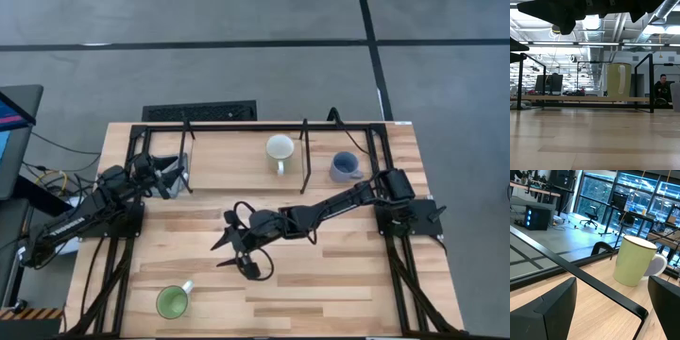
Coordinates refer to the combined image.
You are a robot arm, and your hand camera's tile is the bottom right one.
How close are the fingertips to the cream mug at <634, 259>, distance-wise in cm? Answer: 27.8
